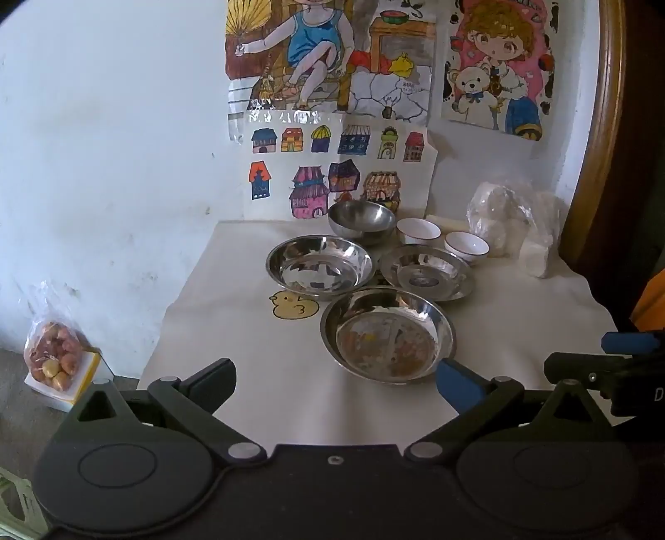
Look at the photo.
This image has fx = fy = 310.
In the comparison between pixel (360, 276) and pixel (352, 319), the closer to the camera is pixel (352, 319).
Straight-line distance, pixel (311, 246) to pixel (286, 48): 37.1 centimetres.
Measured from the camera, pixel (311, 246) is 53.6 centimetres away.
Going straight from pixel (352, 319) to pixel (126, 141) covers 59.3 centimetres.
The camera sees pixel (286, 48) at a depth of 42.9 centimetres.
